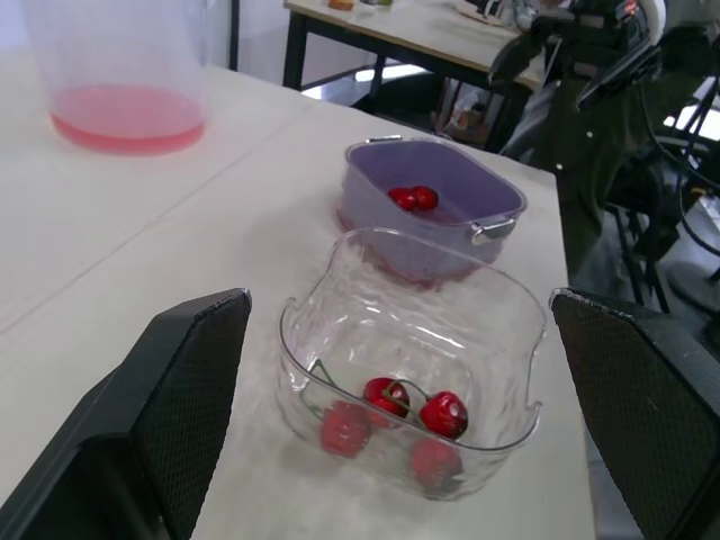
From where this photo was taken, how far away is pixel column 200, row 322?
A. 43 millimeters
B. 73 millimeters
B.
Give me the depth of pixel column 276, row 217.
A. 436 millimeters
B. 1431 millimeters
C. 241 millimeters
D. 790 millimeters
A.
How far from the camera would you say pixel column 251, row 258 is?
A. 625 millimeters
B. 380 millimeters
B.
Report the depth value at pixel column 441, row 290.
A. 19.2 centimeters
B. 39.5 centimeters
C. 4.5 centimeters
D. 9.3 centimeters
B.
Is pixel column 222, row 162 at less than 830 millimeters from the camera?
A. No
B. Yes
B.
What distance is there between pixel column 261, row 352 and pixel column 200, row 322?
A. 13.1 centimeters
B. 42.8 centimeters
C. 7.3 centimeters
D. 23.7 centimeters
D.
